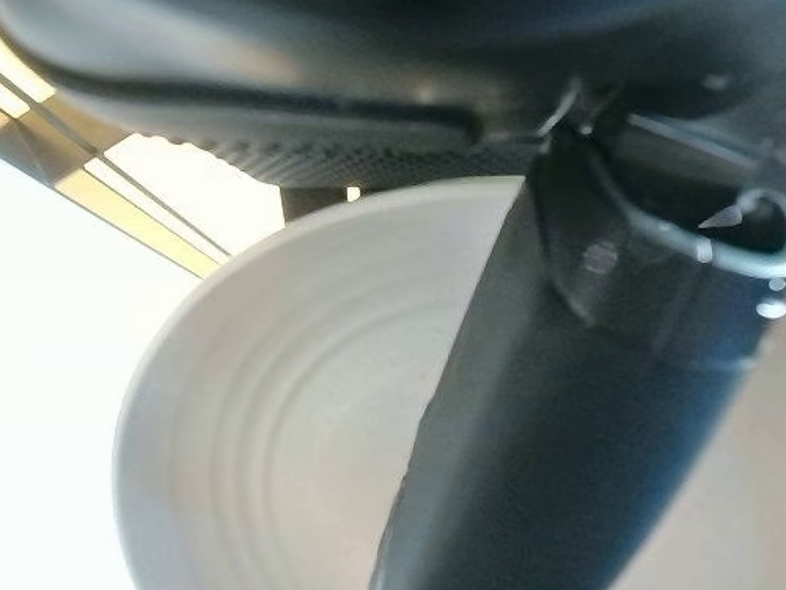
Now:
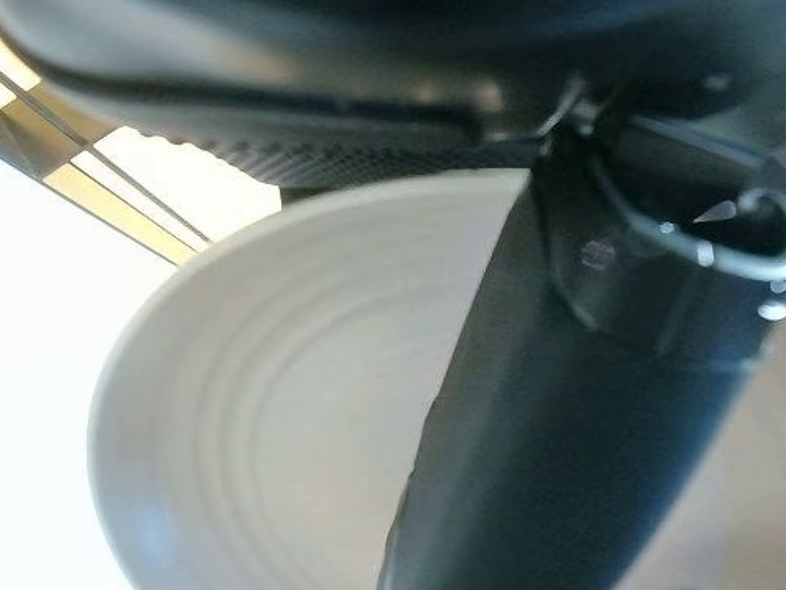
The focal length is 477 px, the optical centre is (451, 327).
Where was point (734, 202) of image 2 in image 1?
on the gripper
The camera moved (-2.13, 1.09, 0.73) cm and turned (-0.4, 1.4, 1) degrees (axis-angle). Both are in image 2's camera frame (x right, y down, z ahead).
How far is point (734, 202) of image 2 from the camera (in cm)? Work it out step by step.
In image 1: it moves with the camera, so can't triangulate
Depth by eye ≈ 5.9 cm
